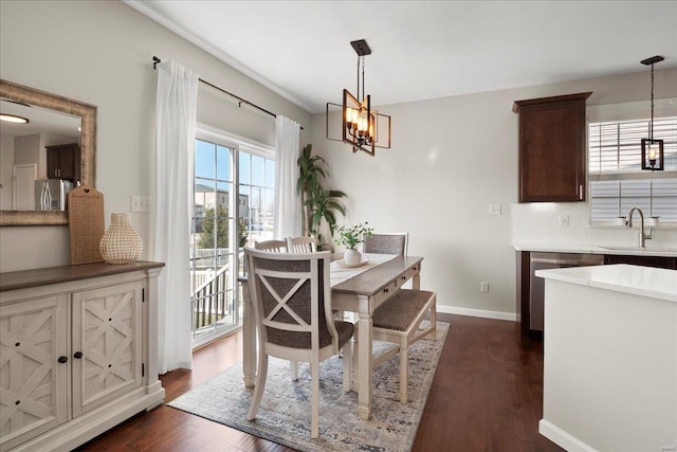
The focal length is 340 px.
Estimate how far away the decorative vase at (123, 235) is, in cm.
215.8
